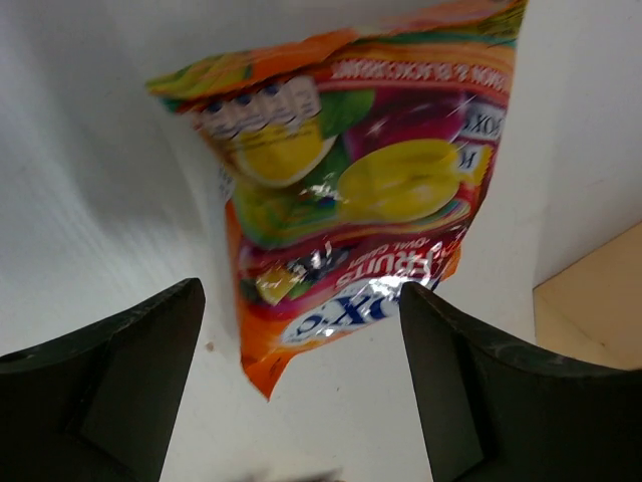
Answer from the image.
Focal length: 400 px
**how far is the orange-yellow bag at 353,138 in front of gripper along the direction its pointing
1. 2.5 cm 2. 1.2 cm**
1

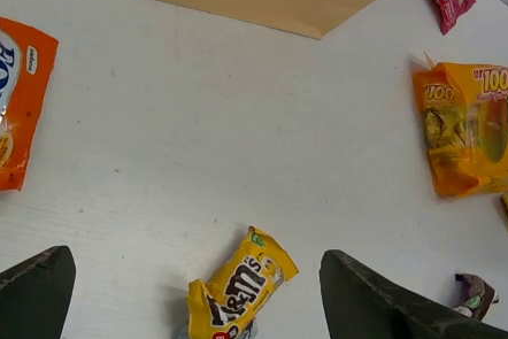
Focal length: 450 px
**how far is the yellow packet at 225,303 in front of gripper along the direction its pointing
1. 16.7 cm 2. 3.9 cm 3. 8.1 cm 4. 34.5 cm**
3

